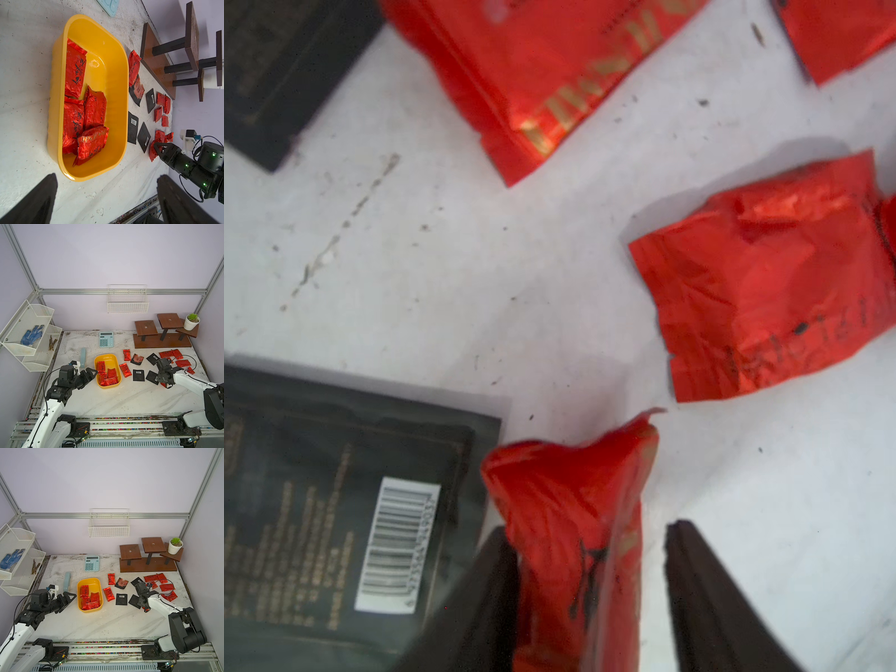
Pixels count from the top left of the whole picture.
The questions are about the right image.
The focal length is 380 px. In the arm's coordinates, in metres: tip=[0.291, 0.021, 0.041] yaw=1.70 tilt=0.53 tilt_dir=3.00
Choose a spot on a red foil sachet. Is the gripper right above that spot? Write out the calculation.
Red foil sachet: at (572, 483)
Going straight down, the gripper lands at: (593, 543)
Gap right in the image: about -0.007 m
Gap up in the image: about 0.019 m
Image right, in the arm's axes = (cos(yaw), sin(yaw)) = (cos(1.70), sin(1.70)) = (-0.129, 0.992)
Image up, in the arm's axes = (-sin(yaw), cos(yaw)) = (-0.992, -0.129)
Move = gap right * image right + gap up * image up = -0.007 * (-0.129, 0.992) + 0.019 * (-0.992, -0.129) = (-0.018, -0.009) m
Target = tip + move = (0.291, 0.021) + (-0.018, -0.009) = (0.273, 0.012) m
Length of the move = sqrt((-0.018)^2 + (-0.009)^2) = 0.02012 m
Lined up (within 0.02 m)? 0.02012 >= 0.02, so no
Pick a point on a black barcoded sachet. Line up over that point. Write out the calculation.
Black barcoded sachet: at (293, 512)
Going straight down, the gripper lands at: (593, 543)
Gap right in the image: about -0.082 m
Gap up in the image: about 0.002 m
Image right, in the arm's axes = (cos(yaw), sin(yaw)) = (cos(1.70), sin(1.70)) = (-0.129, 0.992)
Image up, in the arm's axes = (-sin(yaw), cos(yaw)) = (-0.992, -0.129)
Move = gap right * image right + gap up * image up = -0.082 * (-0.129, 0.992) + 0.002 * (-0.992, -0.129) = (0.009, -0.082) m
Target = tip + move = (0.291, 0.021) + (0.009, -0.082) = (0.300, -0.061) m
Length of the move = sqrt(0.009^2 + (-0.082)^2) = 0.082 m
Lined up before moving (within 0.02 m)? 0.082 >= 0.02, so no
